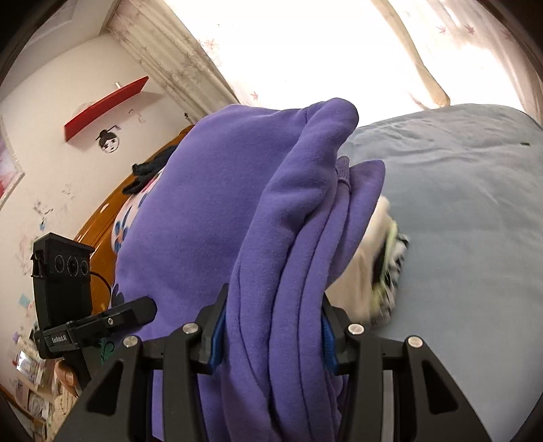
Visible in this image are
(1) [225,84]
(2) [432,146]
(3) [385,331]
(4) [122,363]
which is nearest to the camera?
(4) [122,363]

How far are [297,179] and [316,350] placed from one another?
0.087 m

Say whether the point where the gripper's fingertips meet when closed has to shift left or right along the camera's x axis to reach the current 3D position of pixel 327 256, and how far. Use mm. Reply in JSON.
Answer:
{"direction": "right", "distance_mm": 26}

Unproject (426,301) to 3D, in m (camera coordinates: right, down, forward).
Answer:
(0.291, 0.127, 0.294)

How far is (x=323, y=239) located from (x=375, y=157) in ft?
2.372

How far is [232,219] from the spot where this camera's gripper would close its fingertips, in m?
0.053

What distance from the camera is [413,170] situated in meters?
0.506

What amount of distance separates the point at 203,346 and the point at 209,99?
1.476 metres

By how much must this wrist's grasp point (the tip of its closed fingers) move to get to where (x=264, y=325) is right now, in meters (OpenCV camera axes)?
(-0.004, 0.004, -0.044)

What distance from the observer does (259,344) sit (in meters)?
0.082

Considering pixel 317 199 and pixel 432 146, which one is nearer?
pixel 317 199

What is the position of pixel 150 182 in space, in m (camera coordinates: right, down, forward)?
(-0.539, -0.227, 0.786)

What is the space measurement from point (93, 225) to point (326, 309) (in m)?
1.255

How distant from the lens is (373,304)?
1.042 ft

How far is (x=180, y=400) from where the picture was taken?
4.2 centimetres

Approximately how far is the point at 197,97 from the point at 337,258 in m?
1.509

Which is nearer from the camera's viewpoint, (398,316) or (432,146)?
(398,316)

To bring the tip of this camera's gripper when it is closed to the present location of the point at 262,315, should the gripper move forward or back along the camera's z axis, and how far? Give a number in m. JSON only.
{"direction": "back", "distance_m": 0.042}

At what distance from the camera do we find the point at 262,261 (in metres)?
0.098

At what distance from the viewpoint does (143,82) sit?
98.2cm

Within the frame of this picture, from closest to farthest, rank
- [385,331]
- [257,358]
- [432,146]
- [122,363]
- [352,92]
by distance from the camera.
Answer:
[122,363] → [257,358] → [385,331] → [432,146] → [352,92]

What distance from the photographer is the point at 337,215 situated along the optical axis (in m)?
0.115

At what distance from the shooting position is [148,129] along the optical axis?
1182 mm

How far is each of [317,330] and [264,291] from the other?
30mm

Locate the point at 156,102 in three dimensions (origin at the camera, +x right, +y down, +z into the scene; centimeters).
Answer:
(-90.6, -102.9, 119.8)

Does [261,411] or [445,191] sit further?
[445,191]

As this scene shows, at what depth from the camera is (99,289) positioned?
78.8 centimetres
